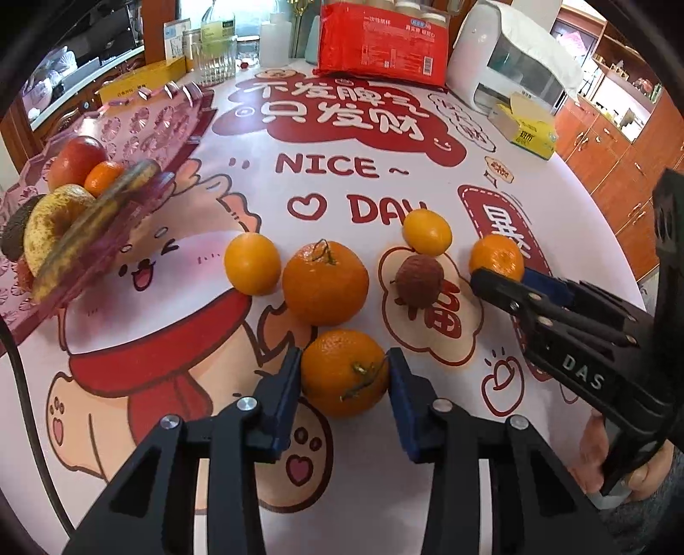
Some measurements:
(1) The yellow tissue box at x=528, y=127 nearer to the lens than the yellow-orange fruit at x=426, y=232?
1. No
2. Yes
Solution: 1. No
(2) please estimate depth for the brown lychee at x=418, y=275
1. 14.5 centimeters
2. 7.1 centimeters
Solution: 1. 14.5 centimeters
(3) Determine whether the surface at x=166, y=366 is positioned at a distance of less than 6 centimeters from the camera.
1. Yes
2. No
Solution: 2. No
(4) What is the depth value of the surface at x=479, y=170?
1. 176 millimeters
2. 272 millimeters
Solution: 2. 272 millimeters
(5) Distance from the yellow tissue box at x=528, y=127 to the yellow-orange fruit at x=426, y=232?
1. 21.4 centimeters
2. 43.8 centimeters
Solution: 2. 43.8 centimeters
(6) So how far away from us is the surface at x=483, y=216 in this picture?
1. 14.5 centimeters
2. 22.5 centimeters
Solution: 2. 22.5 centimeters
